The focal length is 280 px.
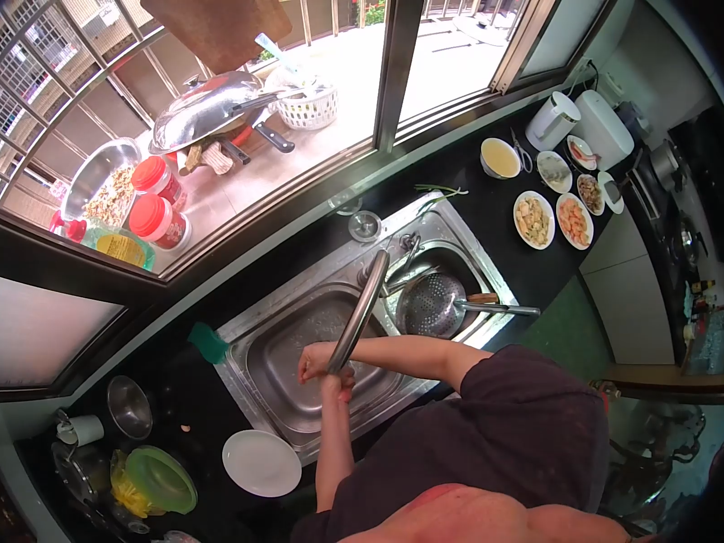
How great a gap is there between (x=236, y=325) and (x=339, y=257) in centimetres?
33.8

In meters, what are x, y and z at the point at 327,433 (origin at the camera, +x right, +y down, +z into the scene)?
(-0.063, 0.326, 0.490)

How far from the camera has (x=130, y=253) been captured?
0.438 metres

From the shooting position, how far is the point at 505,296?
741mm

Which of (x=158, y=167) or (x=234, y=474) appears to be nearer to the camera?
(x=158, y=167)

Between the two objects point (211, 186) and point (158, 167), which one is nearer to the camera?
point (158, 167)

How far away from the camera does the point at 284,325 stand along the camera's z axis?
865 mm

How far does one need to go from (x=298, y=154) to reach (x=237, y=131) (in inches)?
6.30

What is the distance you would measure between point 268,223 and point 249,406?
484mm

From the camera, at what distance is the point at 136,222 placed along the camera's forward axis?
1.348 feet

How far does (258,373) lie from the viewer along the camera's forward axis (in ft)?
2.563

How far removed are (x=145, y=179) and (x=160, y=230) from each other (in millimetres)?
135

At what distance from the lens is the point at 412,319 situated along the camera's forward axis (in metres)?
0.830

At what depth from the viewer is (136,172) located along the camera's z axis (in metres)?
0.436

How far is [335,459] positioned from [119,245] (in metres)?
0.610

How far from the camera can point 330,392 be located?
0.546 meters

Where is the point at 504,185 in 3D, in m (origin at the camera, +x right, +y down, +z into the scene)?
(0.475, -0.280, 0.806)

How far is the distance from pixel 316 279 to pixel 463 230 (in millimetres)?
444

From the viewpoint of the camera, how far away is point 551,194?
80.8 centimetres

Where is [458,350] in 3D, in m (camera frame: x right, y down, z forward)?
(0.158, 0.127, 0.421)
